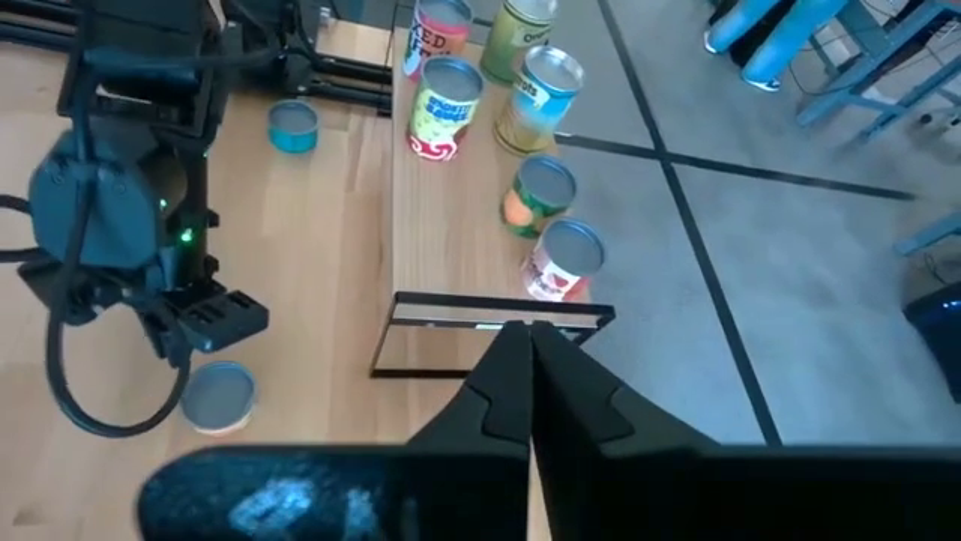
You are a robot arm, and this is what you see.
Euclidean the red can at (445, 39)–the green can at (538, 197) = 21.9 centimetres
the green can at (538, 197) range from camera = 45.5 centimetres
true length of the green can at (538, 197) = 8.4 centimetres
width of the green can at (538, 197) in scene = 5.6 centimetres
the red can at (445, 39) observed depth = 52.8 centimetres
